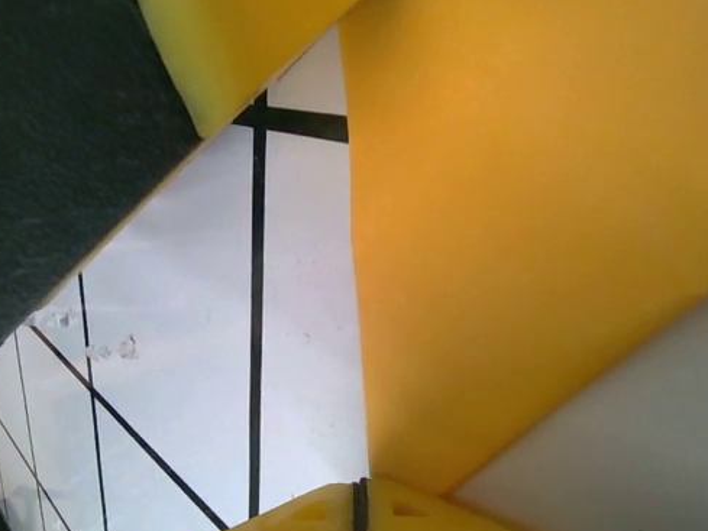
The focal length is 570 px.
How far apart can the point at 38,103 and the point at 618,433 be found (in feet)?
0.221

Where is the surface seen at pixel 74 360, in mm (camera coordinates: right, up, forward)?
(-104, -35, 208)

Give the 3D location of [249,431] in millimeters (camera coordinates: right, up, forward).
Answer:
(-23, -36, 123)

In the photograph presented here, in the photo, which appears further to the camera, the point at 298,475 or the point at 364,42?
the point at 298,475

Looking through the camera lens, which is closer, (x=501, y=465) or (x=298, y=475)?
(x=501, y=465)

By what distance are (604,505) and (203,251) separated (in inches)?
3.59

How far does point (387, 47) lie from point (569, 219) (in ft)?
0.109

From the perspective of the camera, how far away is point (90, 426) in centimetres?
20.9

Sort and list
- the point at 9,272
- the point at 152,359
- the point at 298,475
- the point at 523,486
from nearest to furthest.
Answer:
1. the point at 9,272
2. the point at 523,486
3. the point at 298,475
4. the point at 152,359

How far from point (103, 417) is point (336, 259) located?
0.470ft

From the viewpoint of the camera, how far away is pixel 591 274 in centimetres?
6.3

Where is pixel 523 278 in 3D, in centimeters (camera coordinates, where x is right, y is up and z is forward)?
(2.0, -0.2, 6.9)

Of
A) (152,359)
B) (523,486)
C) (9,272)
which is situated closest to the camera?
(9,272)

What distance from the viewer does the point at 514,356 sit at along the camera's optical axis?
71 millimetres

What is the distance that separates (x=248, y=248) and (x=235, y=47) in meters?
0.062

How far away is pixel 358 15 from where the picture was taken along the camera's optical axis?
0.080 m

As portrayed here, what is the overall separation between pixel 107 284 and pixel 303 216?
98 millimetres

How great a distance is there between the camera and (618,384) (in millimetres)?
62

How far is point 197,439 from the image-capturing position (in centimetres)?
14.2

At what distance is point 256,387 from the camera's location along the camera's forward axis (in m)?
0.117

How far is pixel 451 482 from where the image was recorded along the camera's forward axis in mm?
80

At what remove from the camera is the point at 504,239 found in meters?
0.070

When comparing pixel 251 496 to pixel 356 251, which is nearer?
pixel 356 251
